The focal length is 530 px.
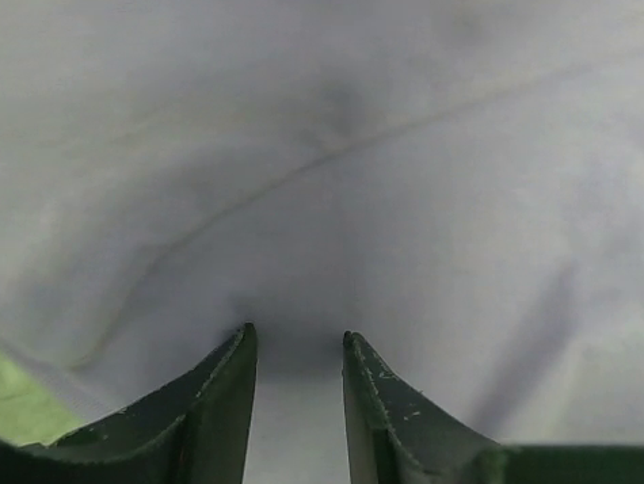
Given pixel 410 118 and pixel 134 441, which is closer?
pixel 134 441

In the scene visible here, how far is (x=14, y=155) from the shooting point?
5.12 inches

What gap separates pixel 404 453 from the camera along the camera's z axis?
66mm

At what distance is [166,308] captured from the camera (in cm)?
14.7

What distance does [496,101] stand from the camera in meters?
0.142

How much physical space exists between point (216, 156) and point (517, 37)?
0.081 m

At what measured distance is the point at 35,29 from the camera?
0.122m

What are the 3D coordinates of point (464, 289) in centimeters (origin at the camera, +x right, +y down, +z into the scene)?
(4.3, 1.5, 16.1)

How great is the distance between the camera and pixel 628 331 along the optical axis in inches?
6.47

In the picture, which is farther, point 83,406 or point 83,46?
point 83,406

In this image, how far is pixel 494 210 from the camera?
0.156m

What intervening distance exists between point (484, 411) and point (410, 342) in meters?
0.038

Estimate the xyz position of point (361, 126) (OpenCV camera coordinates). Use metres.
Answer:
(0.010, -0.030, 0.141)

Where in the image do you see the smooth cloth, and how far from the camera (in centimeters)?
(430, 153), 14.7 centimeters

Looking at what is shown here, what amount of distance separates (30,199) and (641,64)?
163 millimetres

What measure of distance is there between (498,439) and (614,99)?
11.2 centimetres

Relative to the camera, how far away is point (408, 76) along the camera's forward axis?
0.136 metres

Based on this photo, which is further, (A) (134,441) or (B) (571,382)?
(B) (571,382)
